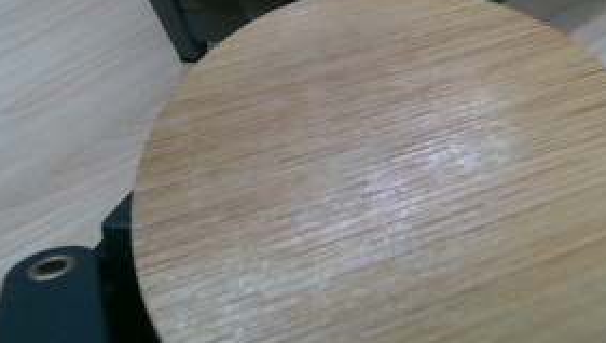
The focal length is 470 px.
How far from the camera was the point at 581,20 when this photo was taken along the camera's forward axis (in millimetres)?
219

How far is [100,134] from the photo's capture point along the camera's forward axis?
21.7 centimetres

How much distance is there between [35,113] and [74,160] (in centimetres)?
4.0

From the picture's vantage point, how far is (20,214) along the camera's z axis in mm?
201

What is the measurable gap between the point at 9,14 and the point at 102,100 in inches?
4.06

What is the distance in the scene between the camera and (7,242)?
7.71 inches

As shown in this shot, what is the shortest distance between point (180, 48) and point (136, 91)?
2.9cm

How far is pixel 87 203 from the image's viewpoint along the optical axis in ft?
0.650

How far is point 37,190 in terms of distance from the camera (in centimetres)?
20.5

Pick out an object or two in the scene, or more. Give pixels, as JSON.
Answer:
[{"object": "round bamboo-lidded jar", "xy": [410, 190]}]

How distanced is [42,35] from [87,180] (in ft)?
0.356

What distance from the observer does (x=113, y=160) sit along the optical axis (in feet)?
0.683

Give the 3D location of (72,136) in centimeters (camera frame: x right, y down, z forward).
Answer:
(-10.4, -1.6, 21.7)

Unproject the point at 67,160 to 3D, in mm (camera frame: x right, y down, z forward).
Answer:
(-102, -5, 211)

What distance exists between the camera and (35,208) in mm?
202
